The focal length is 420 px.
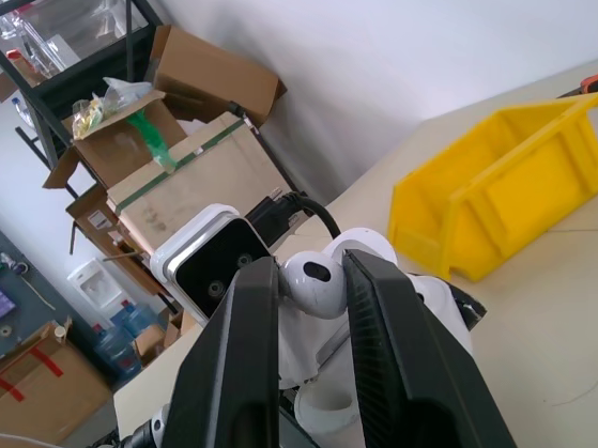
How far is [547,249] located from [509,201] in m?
0.047

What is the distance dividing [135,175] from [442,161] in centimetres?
71.2

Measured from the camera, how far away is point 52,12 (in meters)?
1.200

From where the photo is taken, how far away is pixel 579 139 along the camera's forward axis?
0.346m

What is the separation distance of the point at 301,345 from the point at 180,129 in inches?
38.34

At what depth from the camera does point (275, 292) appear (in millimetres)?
76

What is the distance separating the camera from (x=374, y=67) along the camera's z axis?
92.2 cm

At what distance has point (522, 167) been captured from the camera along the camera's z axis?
0.344 m

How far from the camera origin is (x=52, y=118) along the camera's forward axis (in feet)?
3.469

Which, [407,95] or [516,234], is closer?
[516,234]

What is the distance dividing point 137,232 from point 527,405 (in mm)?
869

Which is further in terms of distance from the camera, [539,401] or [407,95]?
[407,95]

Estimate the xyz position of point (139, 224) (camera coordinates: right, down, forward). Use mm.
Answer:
(-358, 0, 944)

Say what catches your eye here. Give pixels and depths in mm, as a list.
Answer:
- earbud [315, 280]: 95 mm

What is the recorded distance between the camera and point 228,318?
0.070 meters

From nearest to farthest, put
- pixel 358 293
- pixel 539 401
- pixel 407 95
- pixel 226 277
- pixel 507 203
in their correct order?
pixel 358 293, pixel 226 277, pixel 539 401, pixel 507 203, pixel 407 95

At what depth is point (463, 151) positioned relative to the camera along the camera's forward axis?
1.488 feet

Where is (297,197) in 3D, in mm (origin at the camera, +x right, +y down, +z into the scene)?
(-1, -14, 220)
